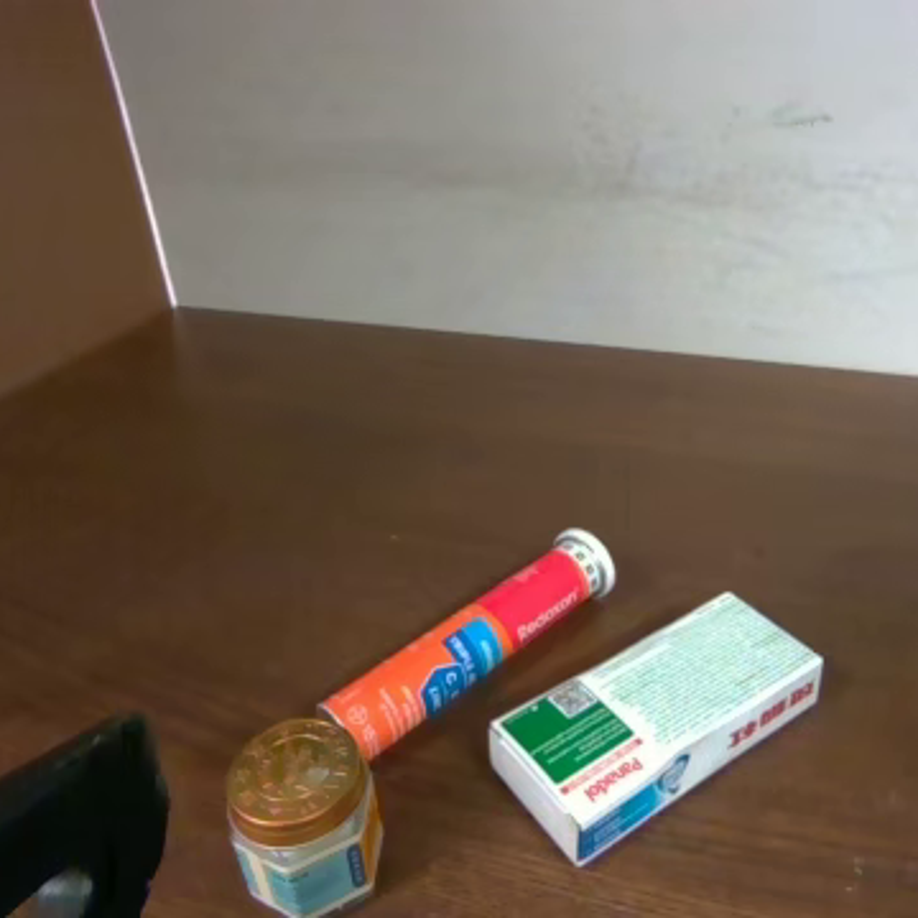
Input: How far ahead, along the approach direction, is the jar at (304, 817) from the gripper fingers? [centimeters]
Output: 9.1 centimeters.
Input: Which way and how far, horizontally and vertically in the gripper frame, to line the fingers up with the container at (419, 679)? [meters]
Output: 0.056 meters left, 0.137 meters down.
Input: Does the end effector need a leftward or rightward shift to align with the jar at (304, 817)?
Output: Left.
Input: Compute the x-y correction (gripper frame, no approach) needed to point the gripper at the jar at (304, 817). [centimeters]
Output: 7.3 centimeters left, 11.8 centimeters down.
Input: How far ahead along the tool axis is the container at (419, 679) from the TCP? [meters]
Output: 0.170 meters.
